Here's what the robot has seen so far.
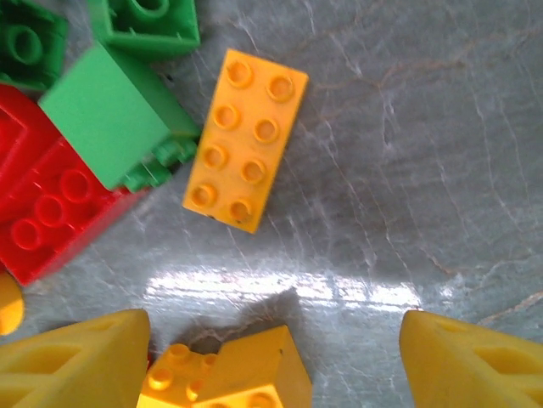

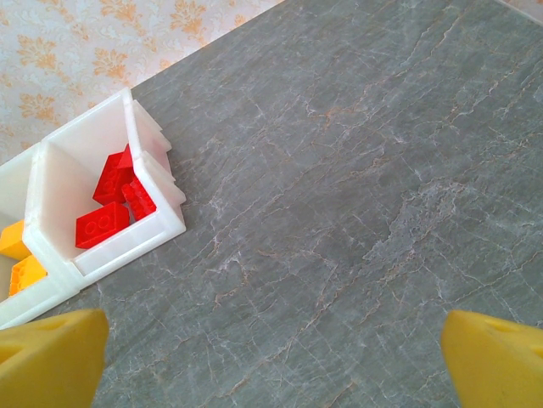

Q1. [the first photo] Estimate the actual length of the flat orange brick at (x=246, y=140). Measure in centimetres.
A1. I'd guess 6.3 cm.

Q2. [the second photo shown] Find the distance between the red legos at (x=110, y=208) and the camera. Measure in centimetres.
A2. 32.8 cm from the camera.

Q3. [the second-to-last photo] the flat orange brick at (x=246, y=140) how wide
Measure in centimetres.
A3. Probably around 3.2 cm.

